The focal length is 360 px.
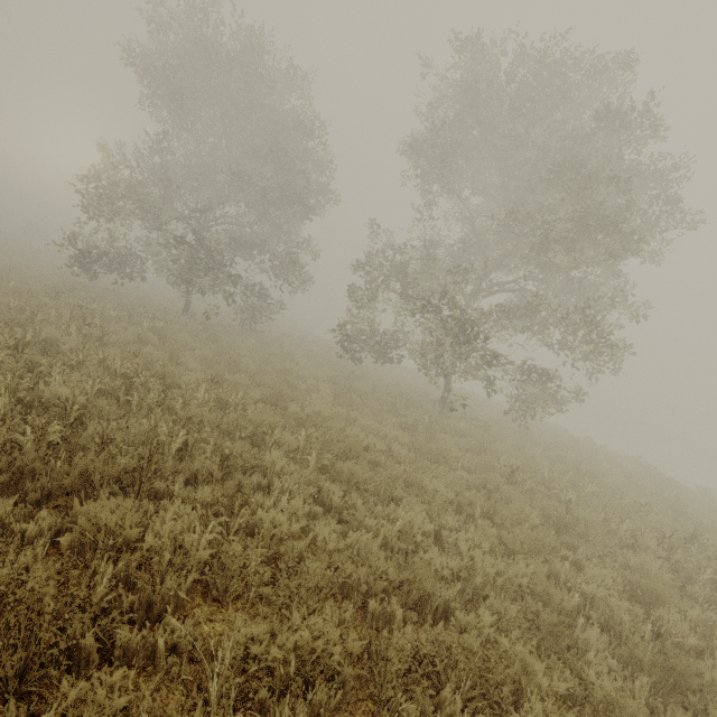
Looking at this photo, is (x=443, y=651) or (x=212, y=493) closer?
(x=443, y=651)

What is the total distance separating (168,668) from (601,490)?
11.8 m

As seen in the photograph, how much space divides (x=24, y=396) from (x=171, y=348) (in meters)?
5.46

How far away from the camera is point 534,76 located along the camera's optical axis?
12125 mm

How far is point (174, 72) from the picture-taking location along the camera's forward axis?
14.3 metres

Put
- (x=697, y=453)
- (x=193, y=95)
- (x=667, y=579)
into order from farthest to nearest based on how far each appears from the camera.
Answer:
1. (x=697, y=453)
2. (x=193, y=95)
3. (x=667, y=579)

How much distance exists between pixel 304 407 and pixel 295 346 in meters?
11.2

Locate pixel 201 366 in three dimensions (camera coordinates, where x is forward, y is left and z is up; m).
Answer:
(10.00, 4.39, -0.23)

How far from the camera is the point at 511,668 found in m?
3.11

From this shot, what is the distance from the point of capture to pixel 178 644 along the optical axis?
2674mm

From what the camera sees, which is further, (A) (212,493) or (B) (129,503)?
(A) (212,493)

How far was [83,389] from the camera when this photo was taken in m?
6.21

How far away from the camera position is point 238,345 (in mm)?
14812

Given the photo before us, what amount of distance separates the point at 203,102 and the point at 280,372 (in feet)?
49.5

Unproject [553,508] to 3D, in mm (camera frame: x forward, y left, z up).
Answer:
(7215, -3934, -3010)

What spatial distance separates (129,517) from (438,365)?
10.3 m

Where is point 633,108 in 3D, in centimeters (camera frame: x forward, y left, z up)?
(973, -746, 679)

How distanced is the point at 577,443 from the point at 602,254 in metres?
10.0

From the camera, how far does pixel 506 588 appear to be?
448cm

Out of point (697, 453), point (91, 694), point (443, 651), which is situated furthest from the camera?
point (697, 453)

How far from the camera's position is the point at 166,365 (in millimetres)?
7930

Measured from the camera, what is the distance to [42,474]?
3.94 m

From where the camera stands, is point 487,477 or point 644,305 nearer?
point 487,477
